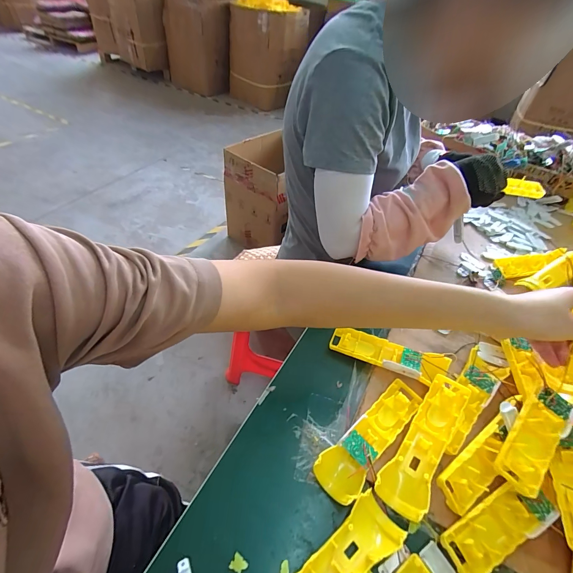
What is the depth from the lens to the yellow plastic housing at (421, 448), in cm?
37.0
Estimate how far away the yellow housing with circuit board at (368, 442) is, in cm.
37.8
